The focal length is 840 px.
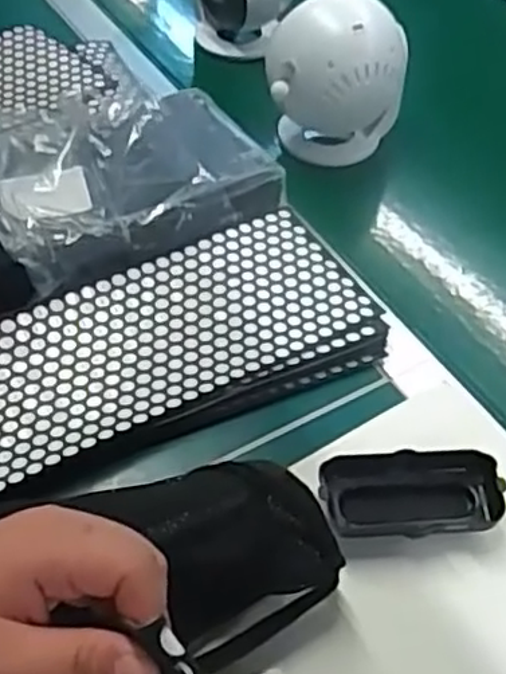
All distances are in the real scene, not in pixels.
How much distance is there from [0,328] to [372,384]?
10.46 inches

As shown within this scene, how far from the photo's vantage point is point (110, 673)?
25.9 centimetres

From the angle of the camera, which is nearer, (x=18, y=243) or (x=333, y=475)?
(x=333, y=475)

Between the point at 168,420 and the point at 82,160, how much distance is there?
0.784 ft

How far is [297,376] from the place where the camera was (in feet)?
1.915

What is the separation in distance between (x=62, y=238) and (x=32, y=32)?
1.129ft

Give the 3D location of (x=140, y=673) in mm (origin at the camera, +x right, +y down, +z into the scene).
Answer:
(-36, 106, 257)

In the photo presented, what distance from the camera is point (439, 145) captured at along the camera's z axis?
46.51 inches

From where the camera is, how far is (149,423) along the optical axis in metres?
0.548

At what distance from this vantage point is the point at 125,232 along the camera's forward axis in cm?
63.2

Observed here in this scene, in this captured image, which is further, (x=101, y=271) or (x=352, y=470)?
(x=101, y=271)

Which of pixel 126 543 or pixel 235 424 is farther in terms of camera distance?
pixel 235 424

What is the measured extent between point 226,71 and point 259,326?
1.285ft

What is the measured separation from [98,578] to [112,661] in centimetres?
2.6

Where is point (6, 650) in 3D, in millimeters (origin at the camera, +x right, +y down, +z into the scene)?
(-79, 100, 260)

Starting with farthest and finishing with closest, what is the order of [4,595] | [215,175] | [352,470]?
1. [215,175]
2. [352,470]
3. [4,595]

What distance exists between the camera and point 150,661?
25.5 cm

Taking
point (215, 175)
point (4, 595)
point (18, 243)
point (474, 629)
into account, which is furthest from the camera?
point (215, 175)

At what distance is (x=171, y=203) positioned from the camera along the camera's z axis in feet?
2.112

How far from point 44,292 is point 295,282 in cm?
18.6

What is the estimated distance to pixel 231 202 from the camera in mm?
660

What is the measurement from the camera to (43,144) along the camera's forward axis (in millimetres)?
693

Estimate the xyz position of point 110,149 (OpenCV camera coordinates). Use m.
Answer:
(-0.107, -0.139, 0.635)
